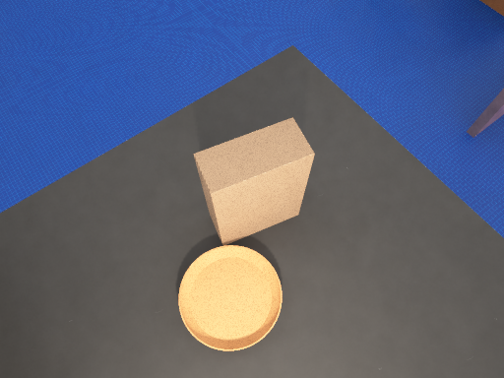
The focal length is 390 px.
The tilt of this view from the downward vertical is 26 deg.
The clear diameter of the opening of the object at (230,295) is 17.4 centimetres.
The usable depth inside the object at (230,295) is 1.8 centimetres.
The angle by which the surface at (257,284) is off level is 0 deg.
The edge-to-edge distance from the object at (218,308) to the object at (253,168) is 0.7 centimetres.
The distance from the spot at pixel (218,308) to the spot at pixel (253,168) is 27.9 centimetres.
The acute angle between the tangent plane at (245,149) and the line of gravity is 90 deg.
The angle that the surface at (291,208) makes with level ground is 90 deg.
